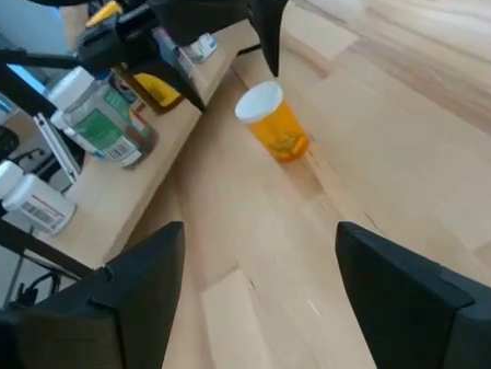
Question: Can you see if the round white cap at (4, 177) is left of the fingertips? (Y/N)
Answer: Y

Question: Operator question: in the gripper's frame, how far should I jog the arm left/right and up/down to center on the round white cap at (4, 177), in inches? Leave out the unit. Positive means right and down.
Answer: [-10.2, 3.3]

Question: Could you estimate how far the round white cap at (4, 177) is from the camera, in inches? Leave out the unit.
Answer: 15.2

